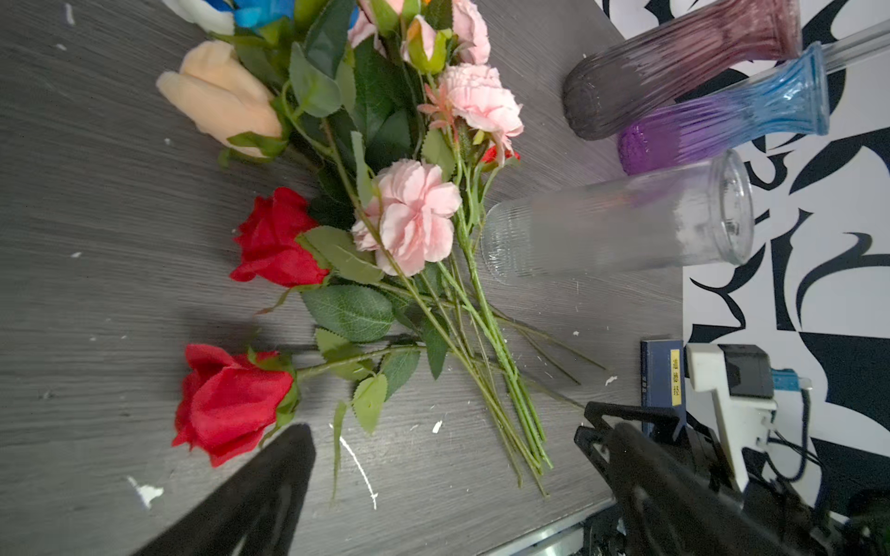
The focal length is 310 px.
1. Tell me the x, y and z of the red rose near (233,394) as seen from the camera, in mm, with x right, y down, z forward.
[-118, 64, 164]
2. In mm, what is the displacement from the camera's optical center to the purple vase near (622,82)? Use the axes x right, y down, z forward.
[200, -207, 375]
